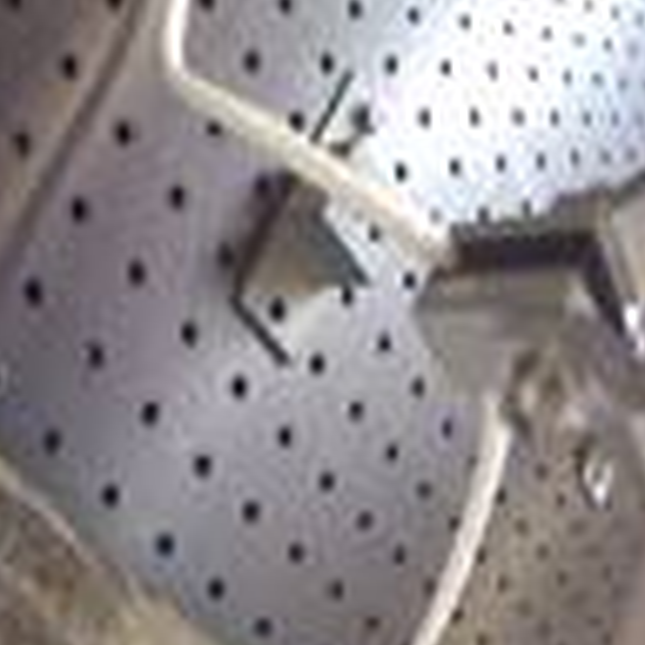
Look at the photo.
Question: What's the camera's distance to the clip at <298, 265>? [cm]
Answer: 25.8

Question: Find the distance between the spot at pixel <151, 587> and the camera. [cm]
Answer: 22.7

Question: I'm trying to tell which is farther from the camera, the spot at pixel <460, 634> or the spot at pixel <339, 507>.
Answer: spot at pixel <460, 634>

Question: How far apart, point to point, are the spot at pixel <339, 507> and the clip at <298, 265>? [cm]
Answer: 7.4

